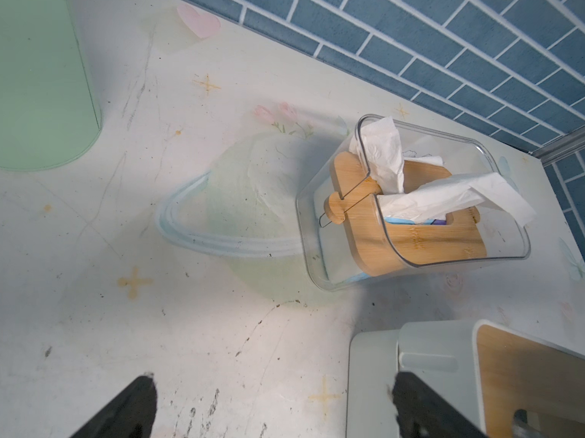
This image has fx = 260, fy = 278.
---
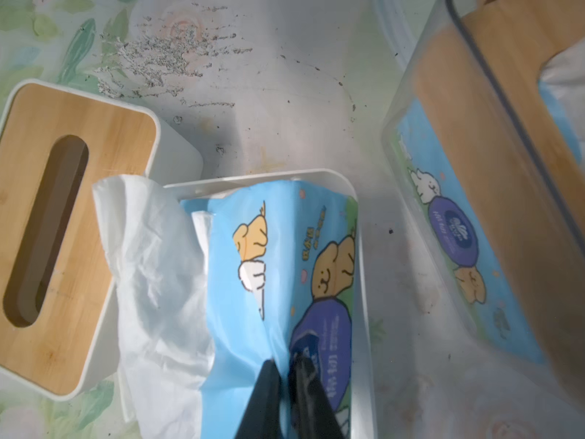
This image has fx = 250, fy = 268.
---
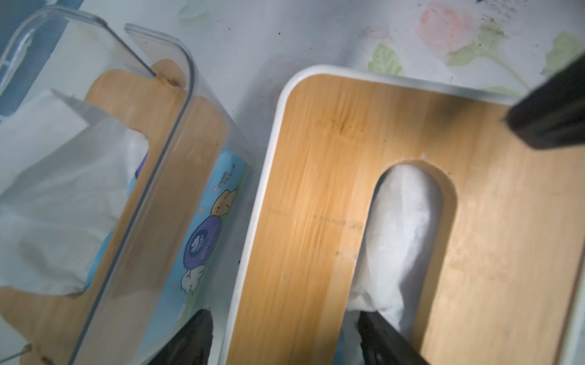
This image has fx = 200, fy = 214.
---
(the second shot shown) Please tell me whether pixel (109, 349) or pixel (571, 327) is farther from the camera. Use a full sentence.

Between pixel (109, 349) and pixel (571, 327), the object deeper in the scene is pixel (109, 349).

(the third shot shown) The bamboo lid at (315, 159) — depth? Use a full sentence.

From the look of it, the bamboo lid at (315, 159) is 8.9 centimeters from the camera.

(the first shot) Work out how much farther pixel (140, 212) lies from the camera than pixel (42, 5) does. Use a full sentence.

Measured from the camera, pixel (140, 212) sits behind pixel (42, 5) by 8.7 centimeters.

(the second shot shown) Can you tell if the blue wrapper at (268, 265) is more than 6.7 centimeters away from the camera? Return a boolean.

true

